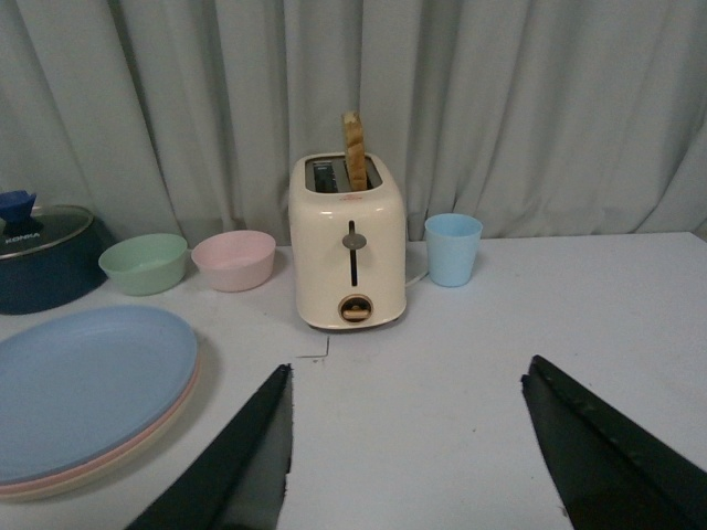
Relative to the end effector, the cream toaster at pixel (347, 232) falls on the left.
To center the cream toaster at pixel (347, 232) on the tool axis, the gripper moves 0.02 metres left and 0.12 metres down.
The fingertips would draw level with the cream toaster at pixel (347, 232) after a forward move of 0.34 metres.
